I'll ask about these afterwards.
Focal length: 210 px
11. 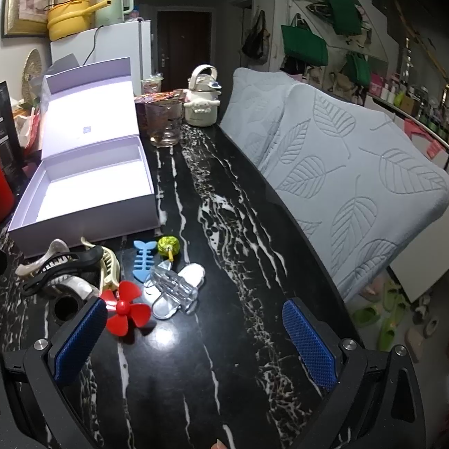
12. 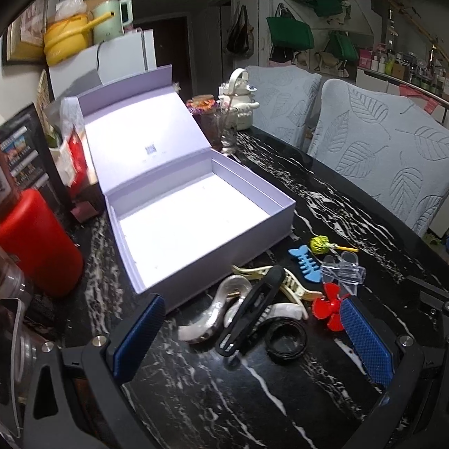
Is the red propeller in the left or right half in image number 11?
Left
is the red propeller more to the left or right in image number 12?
Right
